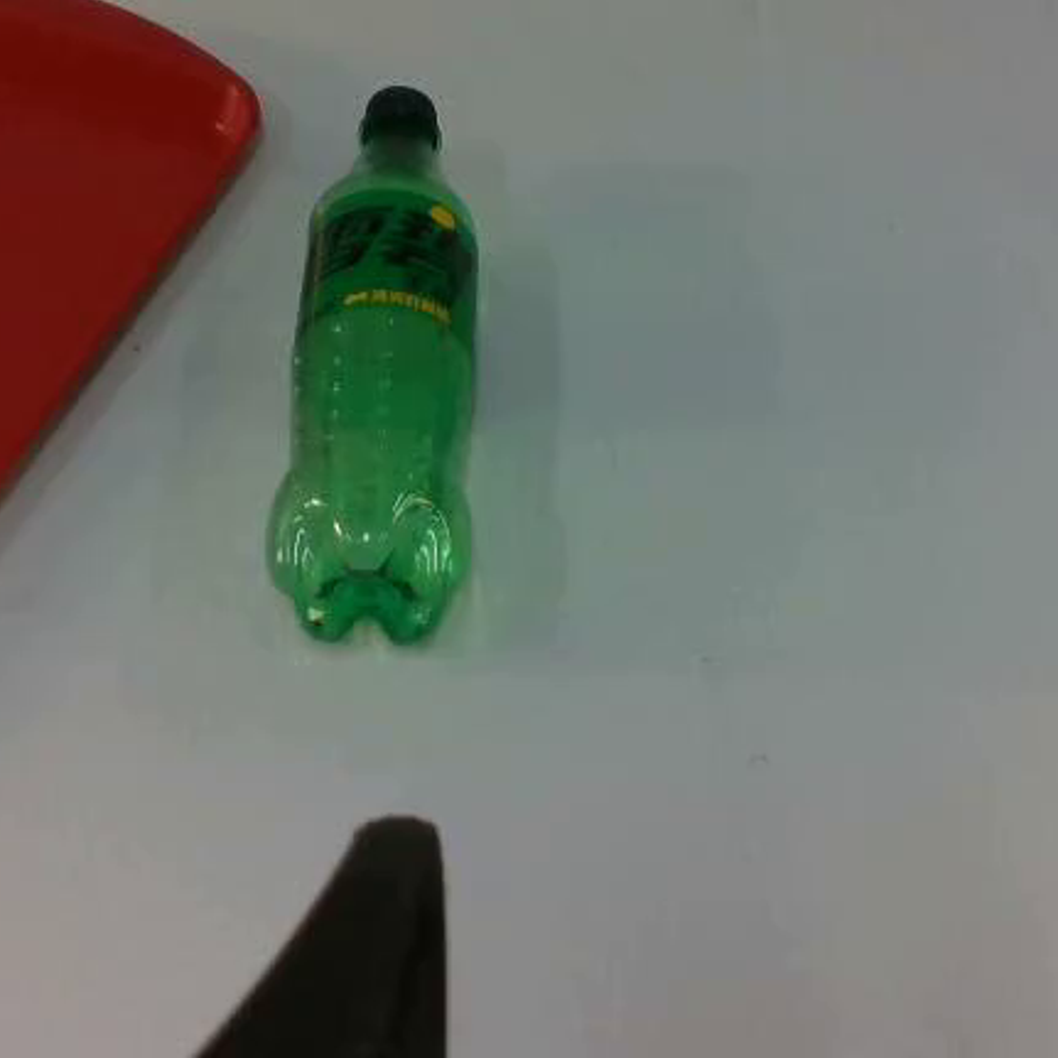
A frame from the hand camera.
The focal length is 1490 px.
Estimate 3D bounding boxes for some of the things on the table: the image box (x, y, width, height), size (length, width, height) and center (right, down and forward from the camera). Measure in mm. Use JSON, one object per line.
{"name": "green plastic bottle", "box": [268, 88, 208, 555], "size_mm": [233, 58, 59], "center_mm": [-48, -68, 514]}

